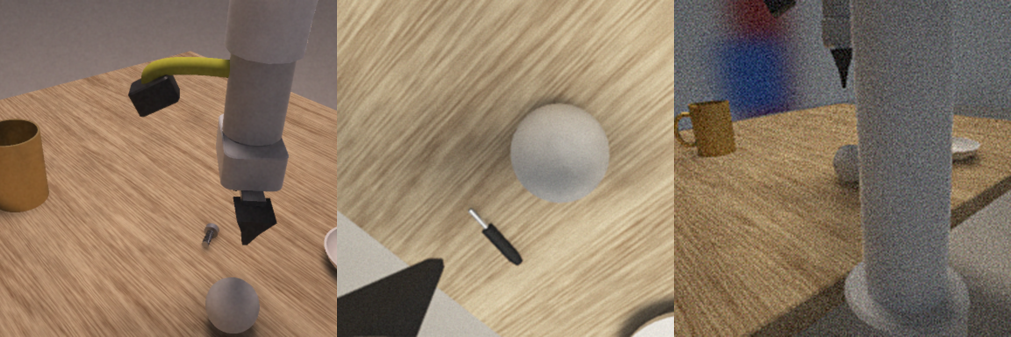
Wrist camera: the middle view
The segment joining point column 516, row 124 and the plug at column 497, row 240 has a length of 3.3 in.
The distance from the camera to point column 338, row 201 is 12.2 in.
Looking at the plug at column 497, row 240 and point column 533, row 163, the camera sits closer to point column 533, row 163.
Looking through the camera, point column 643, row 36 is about 8.7 in away.
